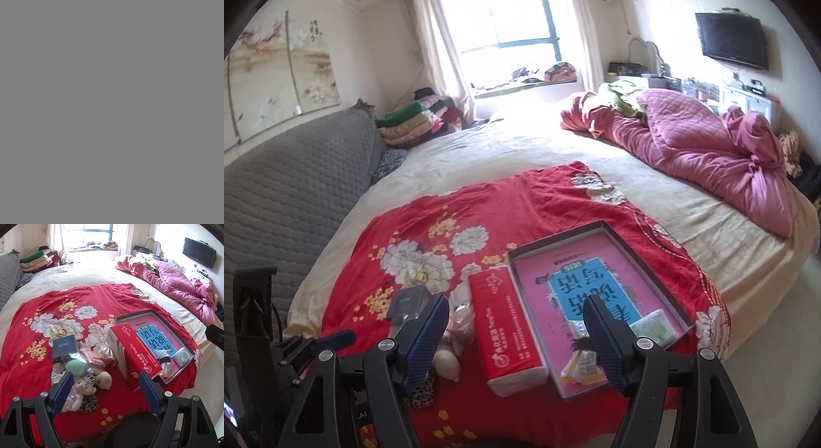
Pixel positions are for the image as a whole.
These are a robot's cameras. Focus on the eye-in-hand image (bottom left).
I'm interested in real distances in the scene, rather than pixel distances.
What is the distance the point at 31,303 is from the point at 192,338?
0.92 meters

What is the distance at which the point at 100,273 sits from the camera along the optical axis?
92.3 centimetres

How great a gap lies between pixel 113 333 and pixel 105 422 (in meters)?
0.25

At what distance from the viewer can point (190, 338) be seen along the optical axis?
42.0 centimetres

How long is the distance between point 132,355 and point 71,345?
0.557 feet

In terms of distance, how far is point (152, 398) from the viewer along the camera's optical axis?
74mm

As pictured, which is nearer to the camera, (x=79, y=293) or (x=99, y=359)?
(x=99, y=359)

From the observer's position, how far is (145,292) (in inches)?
28.42

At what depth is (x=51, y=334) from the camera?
376 millimetres

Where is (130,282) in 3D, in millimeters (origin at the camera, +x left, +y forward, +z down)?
(-164, 816, -456)

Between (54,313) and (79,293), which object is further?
(79,293)

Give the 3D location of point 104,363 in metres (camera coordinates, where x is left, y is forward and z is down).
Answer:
(0.020, 0.265, 0.070)

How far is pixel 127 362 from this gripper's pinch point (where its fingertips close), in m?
0.14

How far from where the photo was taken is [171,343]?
0.40 metres

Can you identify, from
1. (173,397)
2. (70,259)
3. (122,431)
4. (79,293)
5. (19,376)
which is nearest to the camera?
(173,397)

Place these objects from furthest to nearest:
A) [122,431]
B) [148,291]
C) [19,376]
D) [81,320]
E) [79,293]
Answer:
[148,291]
[79,293]
[81,320]
[19,376]
[122,431]

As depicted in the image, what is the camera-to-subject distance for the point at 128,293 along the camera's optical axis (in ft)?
2.04

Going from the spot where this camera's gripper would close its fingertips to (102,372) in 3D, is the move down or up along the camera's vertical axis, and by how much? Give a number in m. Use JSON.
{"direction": "down", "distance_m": 0.042}

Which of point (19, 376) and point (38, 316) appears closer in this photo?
point (19, 376)

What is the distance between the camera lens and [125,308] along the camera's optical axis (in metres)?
0.51

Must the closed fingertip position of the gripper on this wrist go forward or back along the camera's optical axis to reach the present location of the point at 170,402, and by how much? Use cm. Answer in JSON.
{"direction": "back", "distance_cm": 6.7}

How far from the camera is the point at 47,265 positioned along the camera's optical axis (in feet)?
4.01

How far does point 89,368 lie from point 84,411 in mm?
115

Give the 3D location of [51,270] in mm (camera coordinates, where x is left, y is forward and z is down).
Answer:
(808, 1088, -930)

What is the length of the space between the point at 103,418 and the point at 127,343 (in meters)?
0.21

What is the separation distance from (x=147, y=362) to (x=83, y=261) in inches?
115.30

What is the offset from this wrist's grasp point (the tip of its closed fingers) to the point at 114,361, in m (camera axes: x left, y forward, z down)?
(-0.013, 0.159, 0.025)
